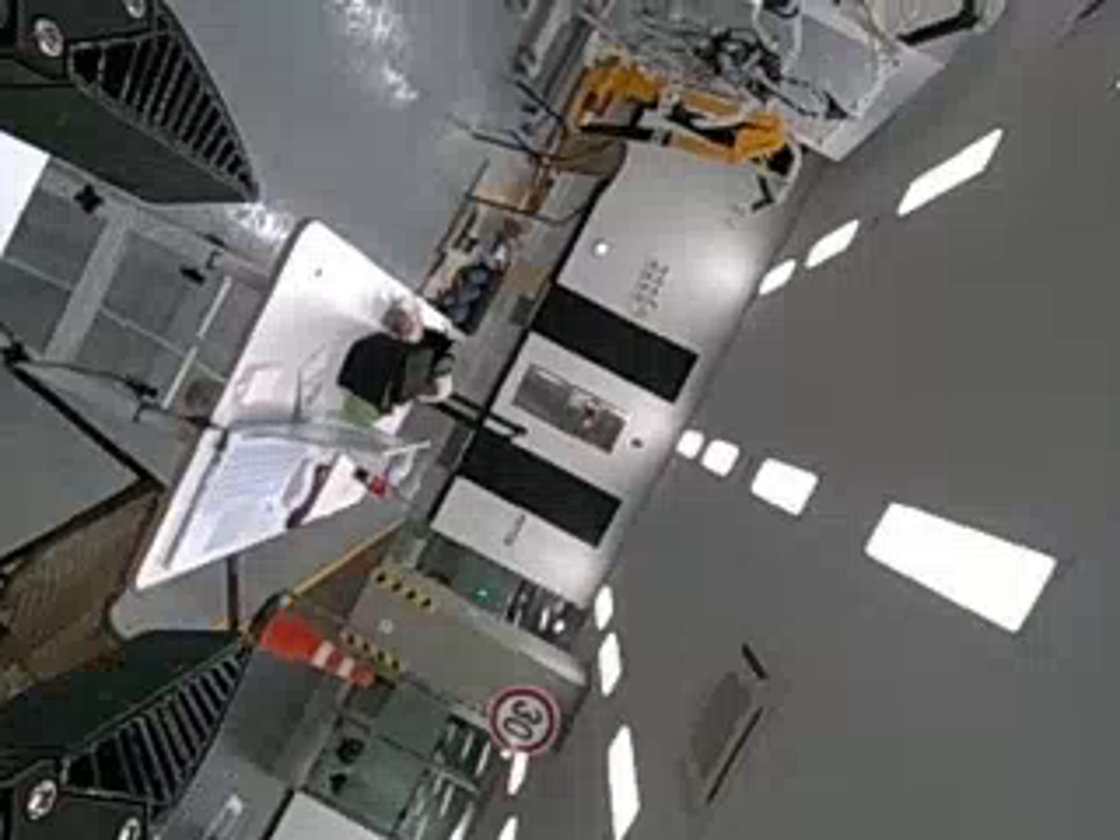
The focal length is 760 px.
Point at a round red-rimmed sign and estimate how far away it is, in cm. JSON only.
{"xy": [523, 722], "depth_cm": 505.4}
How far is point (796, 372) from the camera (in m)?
6.25
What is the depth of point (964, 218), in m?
4.47
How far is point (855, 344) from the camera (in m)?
5.21
